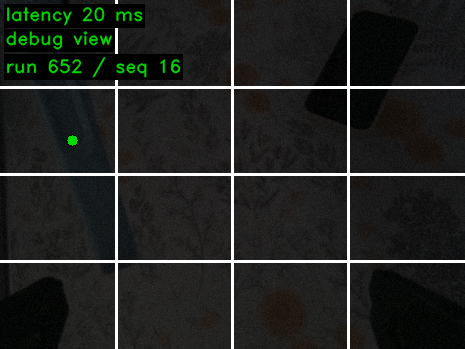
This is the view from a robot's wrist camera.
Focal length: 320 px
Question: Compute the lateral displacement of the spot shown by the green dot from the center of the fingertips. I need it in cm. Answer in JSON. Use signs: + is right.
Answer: {"right_cm": -4.0}

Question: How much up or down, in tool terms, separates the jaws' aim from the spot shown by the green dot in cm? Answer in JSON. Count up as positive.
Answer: {"up_cm": 4.5}

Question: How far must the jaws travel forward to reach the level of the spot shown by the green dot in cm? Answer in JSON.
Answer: {"estimate_cm": 0.9}

